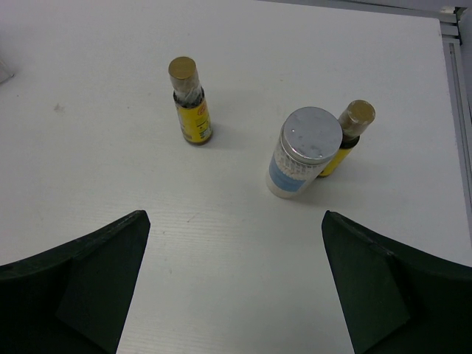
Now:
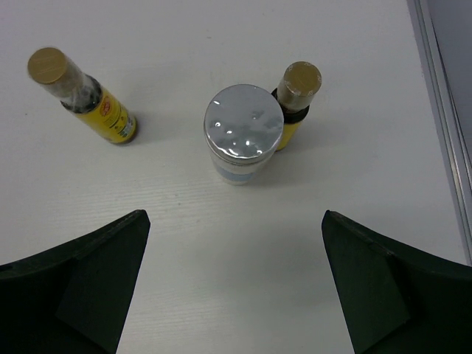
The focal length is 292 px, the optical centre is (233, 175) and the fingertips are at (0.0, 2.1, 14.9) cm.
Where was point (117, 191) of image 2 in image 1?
[183, 181]
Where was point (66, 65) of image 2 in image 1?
[195, 70]
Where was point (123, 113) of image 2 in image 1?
[208, 119]
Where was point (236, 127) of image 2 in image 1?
[305, 135]
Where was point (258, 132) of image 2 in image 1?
[321, 143]
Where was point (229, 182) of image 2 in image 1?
[277, 192]
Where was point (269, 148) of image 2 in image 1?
[327, 155]
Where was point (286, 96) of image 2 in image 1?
[346, 123]
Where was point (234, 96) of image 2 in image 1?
[308, 114]
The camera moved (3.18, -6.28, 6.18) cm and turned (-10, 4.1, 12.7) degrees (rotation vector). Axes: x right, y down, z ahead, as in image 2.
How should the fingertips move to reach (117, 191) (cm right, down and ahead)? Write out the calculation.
Same point in image 1: (183, 181)
Lens distortion: small
Without the rotation = (183, 181) rotated by (10, -4.1, -12.7) degrees = (158, 143)
Parallax in y = 143 - 191 = -48 px
Pixels from centre = 143 - 175 = -32 px
Depth = (focal length × move down - pixels from centre × move ahead) / parallax = (292 × (-6.28) - (-32) × 6.18) / (-48) = (-1833.76 - (-197.76)) / (-48) = -1636 / (-48) = 34.1 cm
Right of the camera = (x - centre x) × depth / focal length = (117 - 233) × 34.1 / 292 = -13.5 cm
Down from the camera = (y - centre y) × depth / focal length = (191 - 175) × 34.1 / 292 = 1.9 cm
From the fingertips = (right, down, depth) - fingertips = (-13.5, 1.9, 34.1) - (0.0, 2.1, 14.9) = (-13.5, -0.2, 19.2) cm
Is that point where the fingertips would close? no
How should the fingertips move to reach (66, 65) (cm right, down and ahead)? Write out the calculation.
Same point in image 1: (195, 70)
Lens distortion: small
Without the rotation = (195, 70) rotated by (10, -4.1, -12.7) degrees = (139, 21)
Parallax in x = 139 - 66 = 73 px
Pixels from centre = 139 - 233 = -94 px
Depth = (focal length × move right - pixels from centre × move ahead) / parallax = (292 × 3.18 - (-94) × 6.18) / 73 = (928.56 - (-580.92)) / 73 = 1509.48 / 73 = 20.7 cm
Right of the camera ≈ -12.0 cm
Down from the camera ≈ -8.0 cm
From the fingertips = (right, down, depth) - fingertips = (-12.0, -8.0, 20.7) - (0.0, 2.1, 14.9) = (-12.0, -10.1, 5.8) cm
Is that point where the fingertips would close? no
